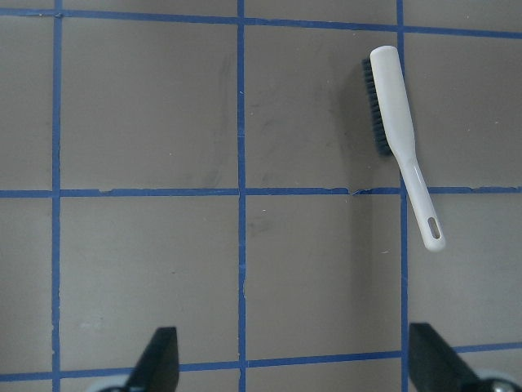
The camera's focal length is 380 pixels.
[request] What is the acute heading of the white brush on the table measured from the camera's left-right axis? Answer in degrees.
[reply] Around 77 deg.
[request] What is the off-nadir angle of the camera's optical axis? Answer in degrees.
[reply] Around 6 deg.
